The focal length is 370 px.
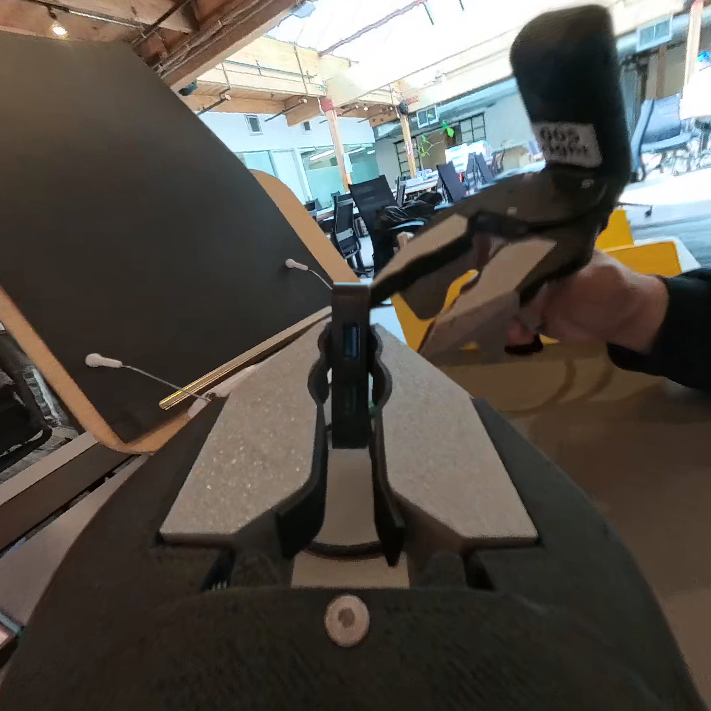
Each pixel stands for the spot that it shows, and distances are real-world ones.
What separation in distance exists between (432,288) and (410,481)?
206 millimetres

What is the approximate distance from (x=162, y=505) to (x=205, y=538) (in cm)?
1.2

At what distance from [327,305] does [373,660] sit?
0.406 metres

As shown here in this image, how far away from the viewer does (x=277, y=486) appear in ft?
0.235

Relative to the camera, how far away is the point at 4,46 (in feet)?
1.254

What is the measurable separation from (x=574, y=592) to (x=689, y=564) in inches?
8.04

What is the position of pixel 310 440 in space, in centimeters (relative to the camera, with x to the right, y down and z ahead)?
(-1.0, 1.9, 8.2)

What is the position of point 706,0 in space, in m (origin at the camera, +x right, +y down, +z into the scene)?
(4.346, -4.399, 4.755)

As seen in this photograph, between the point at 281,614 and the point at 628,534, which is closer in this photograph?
the point at 281,614

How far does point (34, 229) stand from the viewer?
0.298 m

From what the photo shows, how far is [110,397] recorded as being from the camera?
0.902 feet

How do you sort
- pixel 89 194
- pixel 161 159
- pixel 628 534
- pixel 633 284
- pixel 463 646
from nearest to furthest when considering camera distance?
pixel 463 646, pixel 628 534, pixel 633 284, pixel 89 194, pixel 161 159

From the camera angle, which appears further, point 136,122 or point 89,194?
point 136,122

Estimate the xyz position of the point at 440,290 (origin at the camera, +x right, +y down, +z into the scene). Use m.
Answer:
(0.060, -0.045, 0.266)

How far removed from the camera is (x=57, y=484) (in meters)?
0.425

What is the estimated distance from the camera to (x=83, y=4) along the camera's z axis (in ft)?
11.656

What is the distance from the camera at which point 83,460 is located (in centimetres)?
46.4

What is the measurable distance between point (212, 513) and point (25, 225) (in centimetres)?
35.5

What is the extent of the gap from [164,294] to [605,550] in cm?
35.6

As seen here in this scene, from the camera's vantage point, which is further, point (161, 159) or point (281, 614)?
point (161, 159)

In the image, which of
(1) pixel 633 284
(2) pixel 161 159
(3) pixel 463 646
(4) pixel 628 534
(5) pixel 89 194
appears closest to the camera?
(3) pixel 463 646

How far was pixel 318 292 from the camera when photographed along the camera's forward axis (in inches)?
17.32

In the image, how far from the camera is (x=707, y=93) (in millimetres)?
4470
